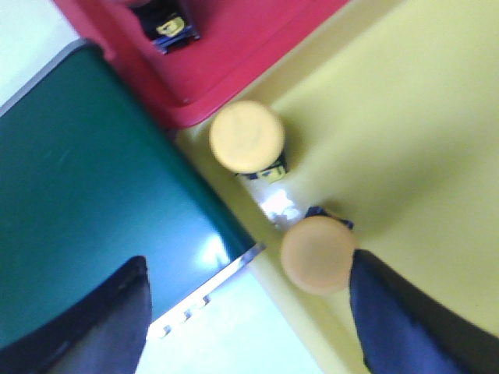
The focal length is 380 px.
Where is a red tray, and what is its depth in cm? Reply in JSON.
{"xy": [182, 85], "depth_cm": 28.0}
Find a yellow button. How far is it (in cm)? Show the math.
Position in the image: (246, 132)
Edges: (220, 111), (272, 163)
Size in pixels = √((272 − 220)² + (163 − 111)²) = 74 px
Actual size ≈ 3.8 cm
Distance = focal length × actual size ÷ size in pixels = 380 × 3.8 ÷ 74 = 19.5 cm
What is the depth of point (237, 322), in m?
0.269
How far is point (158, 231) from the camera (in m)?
0.208
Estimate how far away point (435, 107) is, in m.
0.251
